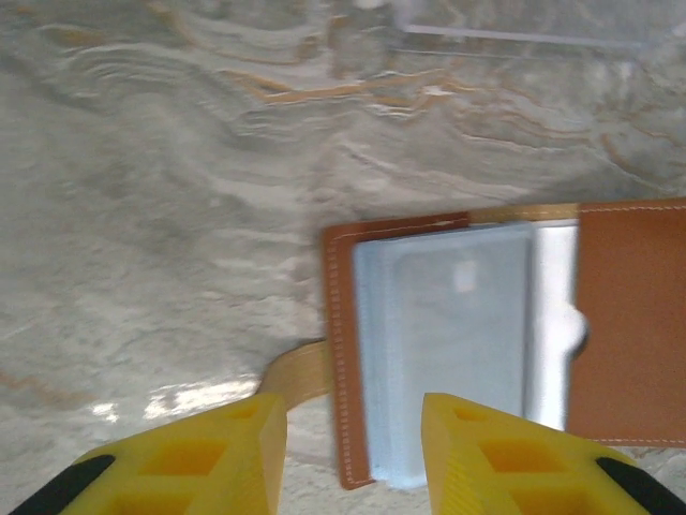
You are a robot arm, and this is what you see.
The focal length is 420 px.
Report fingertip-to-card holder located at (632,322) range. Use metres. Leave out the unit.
0.135

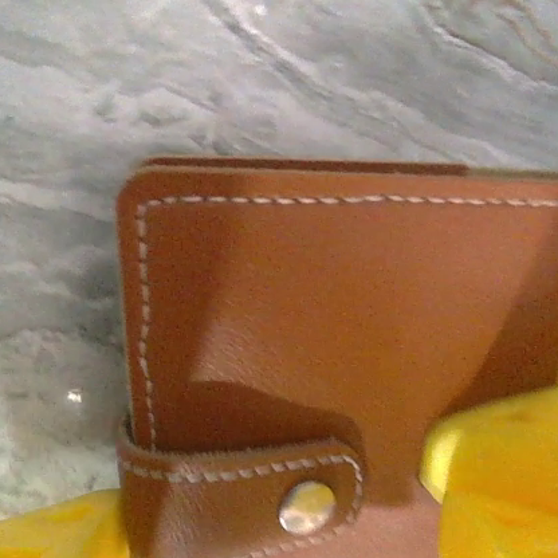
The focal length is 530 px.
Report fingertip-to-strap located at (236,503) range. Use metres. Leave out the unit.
0.017

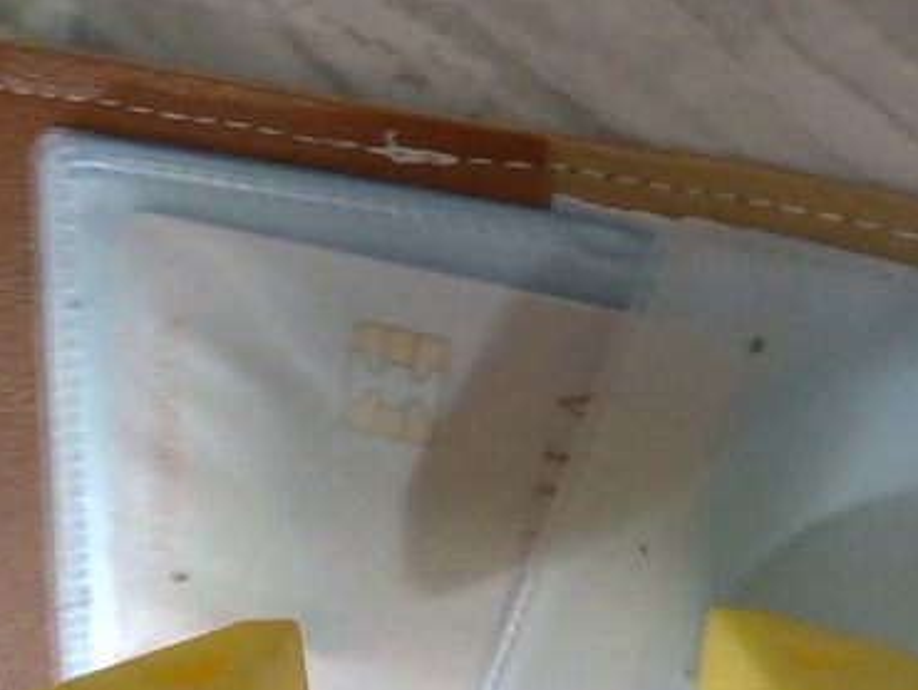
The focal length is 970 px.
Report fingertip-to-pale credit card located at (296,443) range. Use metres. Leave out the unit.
0.030

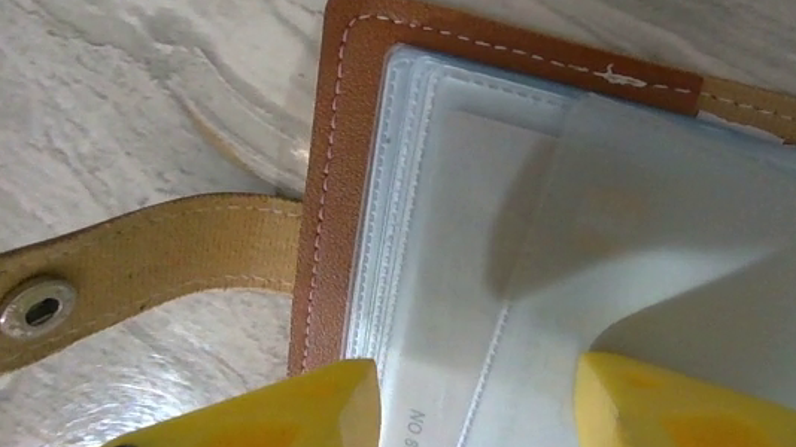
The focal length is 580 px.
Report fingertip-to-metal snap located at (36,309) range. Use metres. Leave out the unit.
0.068

